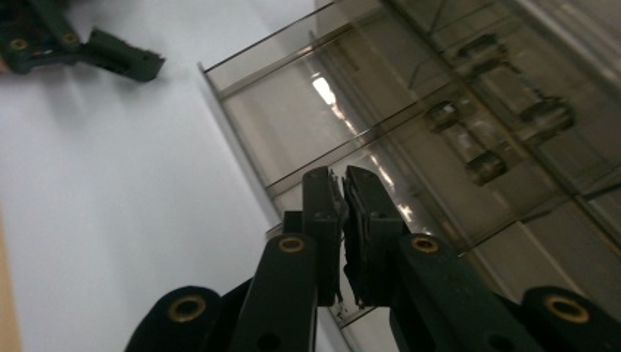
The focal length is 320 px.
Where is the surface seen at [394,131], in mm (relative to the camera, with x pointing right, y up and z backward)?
(47, 25, -178)

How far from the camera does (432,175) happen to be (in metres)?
0.169

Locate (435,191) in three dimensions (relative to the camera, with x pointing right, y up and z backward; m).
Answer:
(0.066, -0.008, -0.166)

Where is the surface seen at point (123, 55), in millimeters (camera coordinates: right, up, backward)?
(-107, 69, -181)

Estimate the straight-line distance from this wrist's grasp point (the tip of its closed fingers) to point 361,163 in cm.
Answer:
6.7

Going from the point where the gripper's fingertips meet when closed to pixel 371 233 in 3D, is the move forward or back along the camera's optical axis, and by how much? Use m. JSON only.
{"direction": "back", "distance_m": 0.039}

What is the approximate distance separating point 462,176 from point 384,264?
11.4 cm

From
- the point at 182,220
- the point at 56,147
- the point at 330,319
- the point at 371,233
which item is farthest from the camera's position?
the point at 56,147

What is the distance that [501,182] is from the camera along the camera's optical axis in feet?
0.385

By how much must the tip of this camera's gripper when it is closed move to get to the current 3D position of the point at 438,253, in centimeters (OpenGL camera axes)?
(1.8, -1.0, 4.5)

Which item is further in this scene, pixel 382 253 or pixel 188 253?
pixel 188 253

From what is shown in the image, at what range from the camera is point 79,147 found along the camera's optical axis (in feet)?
0.642

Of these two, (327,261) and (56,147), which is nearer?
(327,261)

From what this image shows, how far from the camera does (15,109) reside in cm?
20.9

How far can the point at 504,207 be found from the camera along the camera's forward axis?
161mm

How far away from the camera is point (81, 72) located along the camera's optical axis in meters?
0.215

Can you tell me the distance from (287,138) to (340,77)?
2.01 inches

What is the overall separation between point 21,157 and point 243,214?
0.150 metres

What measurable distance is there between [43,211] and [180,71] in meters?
0.116

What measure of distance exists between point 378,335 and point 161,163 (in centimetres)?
14.9

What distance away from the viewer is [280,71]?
0.200 metres

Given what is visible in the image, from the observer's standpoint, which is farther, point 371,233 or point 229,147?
point 229,147

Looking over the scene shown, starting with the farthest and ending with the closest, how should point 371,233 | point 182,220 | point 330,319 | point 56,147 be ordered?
point 56,147, point 182,220, point 330,319, point 371,233

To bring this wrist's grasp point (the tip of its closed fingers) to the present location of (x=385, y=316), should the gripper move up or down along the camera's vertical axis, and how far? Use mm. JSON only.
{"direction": "down", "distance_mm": 59}

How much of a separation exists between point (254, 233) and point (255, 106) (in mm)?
77

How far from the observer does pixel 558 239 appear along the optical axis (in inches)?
4.41

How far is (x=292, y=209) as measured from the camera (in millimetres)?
171
